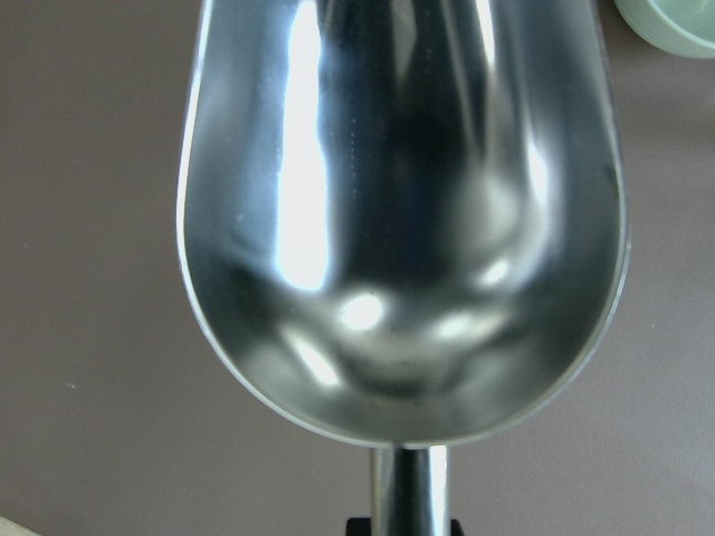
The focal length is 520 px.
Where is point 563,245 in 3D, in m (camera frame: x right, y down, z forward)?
(0.051, -0.005, 0.128)

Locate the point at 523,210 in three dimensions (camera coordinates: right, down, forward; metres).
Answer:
(0.041, -0.014, 0.129)

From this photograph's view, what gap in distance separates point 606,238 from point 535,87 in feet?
0.137

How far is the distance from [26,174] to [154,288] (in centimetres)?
10.7

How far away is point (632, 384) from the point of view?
0.350 meters

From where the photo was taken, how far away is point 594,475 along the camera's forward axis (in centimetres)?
34.9

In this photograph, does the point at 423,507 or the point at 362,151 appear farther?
the point at 362,151

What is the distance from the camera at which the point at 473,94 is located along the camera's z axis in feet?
0.423

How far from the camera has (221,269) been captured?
0.125m

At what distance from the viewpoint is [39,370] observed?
1.067 feet

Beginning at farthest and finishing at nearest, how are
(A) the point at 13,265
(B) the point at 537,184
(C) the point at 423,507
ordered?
(A) the point at 13,265, (B) the point at 537,184, (C) the point at 423,507

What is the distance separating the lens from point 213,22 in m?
0.130

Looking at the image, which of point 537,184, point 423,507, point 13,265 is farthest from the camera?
point 13,265

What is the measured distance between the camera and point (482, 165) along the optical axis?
12.9cm

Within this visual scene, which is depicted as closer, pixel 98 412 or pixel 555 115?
pixel 555 115

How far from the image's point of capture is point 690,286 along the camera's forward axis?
35.3cm

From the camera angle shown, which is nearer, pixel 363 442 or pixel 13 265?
pixel 363 442

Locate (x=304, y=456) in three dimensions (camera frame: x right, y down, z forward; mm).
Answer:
(-35, 124, 336)

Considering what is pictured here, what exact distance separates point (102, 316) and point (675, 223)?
38.4cm

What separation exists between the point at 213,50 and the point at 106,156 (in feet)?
0.767

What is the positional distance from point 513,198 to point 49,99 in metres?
0.316

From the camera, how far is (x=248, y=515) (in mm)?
334

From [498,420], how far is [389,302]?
0.121 feet
